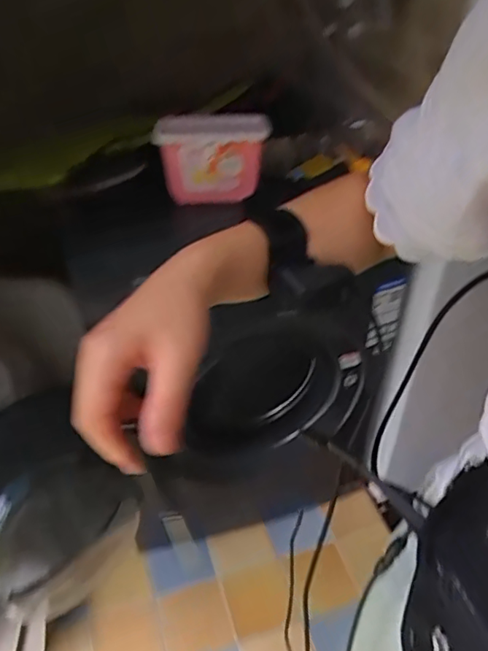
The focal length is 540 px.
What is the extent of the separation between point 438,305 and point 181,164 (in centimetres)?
49.6

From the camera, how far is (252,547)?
126.4cm

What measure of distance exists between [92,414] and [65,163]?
1092mm

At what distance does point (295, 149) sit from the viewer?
1061mm

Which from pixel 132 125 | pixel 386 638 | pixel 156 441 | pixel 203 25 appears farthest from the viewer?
pixel 132 125

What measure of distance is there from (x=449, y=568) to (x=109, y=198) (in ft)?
2.643

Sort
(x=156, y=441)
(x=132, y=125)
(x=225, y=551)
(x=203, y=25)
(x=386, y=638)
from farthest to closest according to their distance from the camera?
(x=225, y=551) > (x=132, y=125) > (x=203, y=25) > (x=386, y=638) > (x=156, y=441)

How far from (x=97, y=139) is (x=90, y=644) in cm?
106.5

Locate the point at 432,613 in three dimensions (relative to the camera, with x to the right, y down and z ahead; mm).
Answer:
(111, 169, 319)

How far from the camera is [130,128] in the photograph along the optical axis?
1.119m

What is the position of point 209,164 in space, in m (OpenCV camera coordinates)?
(-0.053, -0.249, 0.834)

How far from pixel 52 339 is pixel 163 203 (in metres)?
0.402

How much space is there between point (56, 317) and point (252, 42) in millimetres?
684

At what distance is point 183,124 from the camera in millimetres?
828

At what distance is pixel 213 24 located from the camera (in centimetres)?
98.6

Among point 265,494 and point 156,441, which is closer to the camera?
point 156,441

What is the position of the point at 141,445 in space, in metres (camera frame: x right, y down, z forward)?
(-0.058, 0.068, 0.306)

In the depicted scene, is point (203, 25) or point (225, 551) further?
point (225, 551)

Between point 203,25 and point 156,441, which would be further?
point 203,25

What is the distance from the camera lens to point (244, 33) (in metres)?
1.037

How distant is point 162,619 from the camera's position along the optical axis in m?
1.165

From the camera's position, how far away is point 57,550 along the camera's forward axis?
0.982 m

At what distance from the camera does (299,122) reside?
104.2cm
